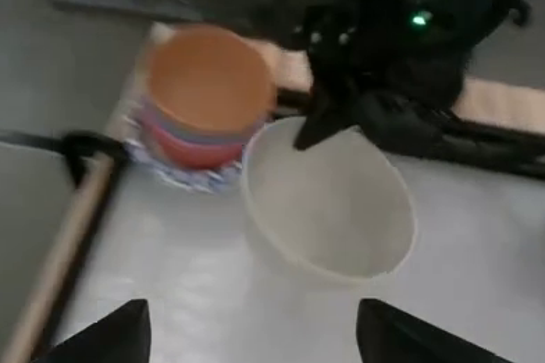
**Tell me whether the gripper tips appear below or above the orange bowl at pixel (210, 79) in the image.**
below

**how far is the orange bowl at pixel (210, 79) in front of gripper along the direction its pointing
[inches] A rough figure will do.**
17 in

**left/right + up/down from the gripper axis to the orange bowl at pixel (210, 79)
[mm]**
left by 14 mm, up by 56 mm

